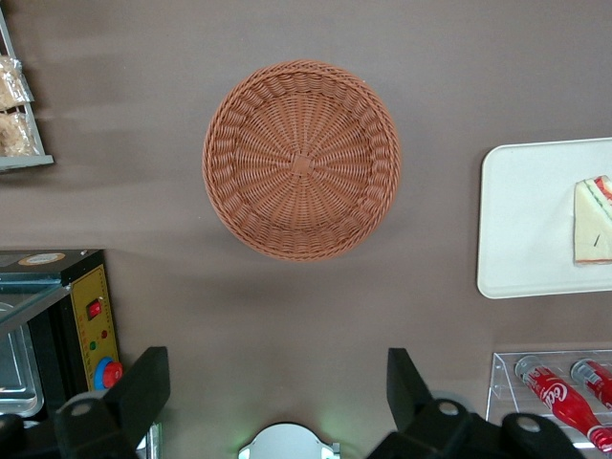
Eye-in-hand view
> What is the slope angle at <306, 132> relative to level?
approx. 1°
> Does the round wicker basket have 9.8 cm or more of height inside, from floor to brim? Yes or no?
no
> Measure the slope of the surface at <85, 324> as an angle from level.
approx. 89°
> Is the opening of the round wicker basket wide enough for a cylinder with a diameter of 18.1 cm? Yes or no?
yes
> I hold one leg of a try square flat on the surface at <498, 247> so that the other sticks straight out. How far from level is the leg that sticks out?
approx. 90°
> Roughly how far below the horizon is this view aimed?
approx. 76°
